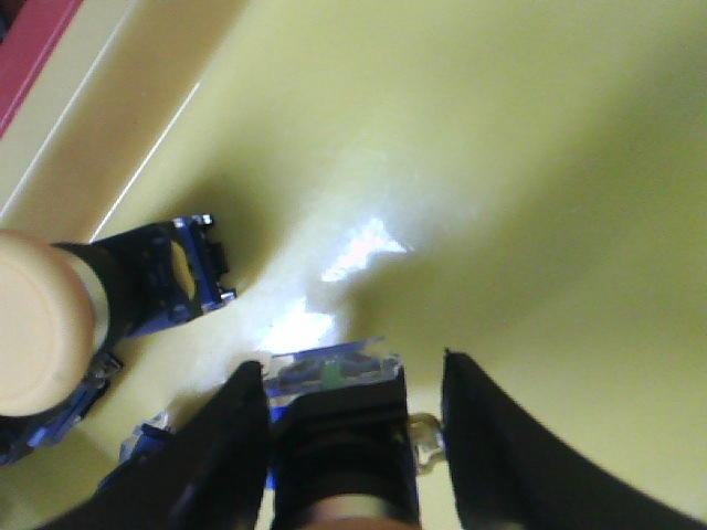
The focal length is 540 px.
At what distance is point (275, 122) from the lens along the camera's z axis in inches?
6.93

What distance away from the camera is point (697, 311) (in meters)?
0.16

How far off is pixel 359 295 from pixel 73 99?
0.10m

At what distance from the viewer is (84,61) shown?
15.3 centimetres

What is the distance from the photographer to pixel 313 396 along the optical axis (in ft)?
0.34

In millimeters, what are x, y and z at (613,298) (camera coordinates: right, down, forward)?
(77, 14, 160)

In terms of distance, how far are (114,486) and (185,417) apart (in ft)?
0.42

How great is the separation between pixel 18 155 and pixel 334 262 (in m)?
0.10

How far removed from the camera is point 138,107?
170 mm

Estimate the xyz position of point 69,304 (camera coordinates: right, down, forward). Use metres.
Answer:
(-0.056, 0.010, 0.110)

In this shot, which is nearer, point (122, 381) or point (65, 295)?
point (65, 295)

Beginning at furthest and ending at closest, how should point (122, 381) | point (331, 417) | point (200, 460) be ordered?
point (122, 381) → point (331, 417) → point (200, 460)

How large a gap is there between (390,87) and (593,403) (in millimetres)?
113

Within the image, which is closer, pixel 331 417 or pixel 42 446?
pixel 331 417

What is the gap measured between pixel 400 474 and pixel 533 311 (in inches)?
3.33

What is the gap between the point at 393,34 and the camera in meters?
0.17

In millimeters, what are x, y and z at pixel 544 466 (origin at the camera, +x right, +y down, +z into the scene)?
(26, 28, 73)

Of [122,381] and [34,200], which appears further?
[122,381]

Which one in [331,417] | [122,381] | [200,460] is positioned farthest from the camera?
[122,381]

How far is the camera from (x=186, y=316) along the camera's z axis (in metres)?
0.14

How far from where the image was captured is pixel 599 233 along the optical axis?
15.9 cm

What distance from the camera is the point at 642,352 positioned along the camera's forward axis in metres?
0.16

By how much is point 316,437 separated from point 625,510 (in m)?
0.05
